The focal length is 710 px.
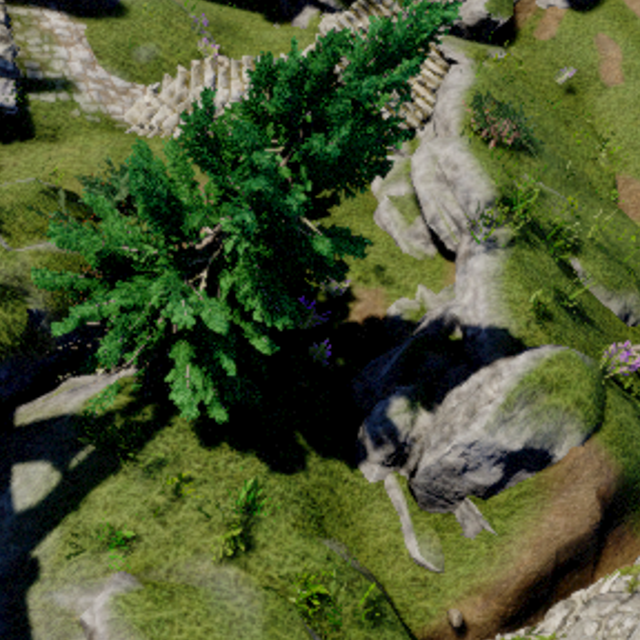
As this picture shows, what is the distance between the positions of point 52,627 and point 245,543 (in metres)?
2.55

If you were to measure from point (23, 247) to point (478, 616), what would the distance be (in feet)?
30.7

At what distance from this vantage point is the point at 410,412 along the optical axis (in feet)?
37.8

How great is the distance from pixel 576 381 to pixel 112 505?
6.98 m

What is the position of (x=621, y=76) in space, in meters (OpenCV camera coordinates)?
(8.92, -7.20, 19.51)

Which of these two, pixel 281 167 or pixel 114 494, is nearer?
pixel 281 167

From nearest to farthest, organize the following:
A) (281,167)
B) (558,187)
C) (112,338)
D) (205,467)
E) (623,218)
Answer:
1. (281,167)
2. (112,338)
3. (205,467)
4. (558,187)
5. (623,218)

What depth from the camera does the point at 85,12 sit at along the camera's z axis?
1745 cm

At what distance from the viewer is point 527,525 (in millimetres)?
10850

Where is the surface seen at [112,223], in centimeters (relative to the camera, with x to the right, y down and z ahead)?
(-321, -159, 1125)

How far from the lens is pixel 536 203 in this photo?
14.6 m

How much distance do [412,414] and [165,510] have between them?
3.86m

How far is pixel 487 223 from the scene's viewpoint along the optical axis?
12786mm

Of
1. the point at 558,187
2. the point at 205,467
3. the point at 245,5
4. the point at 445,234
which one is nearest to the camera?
the point at 205,467

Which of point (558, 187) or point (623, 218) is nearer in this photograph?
point (558, 187)

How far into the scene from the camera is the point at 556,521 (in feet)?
35.1

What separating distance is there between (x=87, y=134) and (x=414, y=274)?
7726 mm

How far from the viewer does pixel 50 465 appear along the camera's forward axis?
11.1 metres

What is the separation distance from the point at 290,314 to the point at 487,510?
4.34m

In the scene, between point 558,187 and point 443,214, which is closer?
point 443,214

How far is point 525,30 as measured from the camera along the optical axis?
2016cm

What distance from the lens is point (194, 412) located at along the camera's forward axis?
10.9 m

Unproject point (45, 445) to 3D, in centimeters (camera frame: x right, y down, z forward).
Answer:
(-397, 171, 1121)
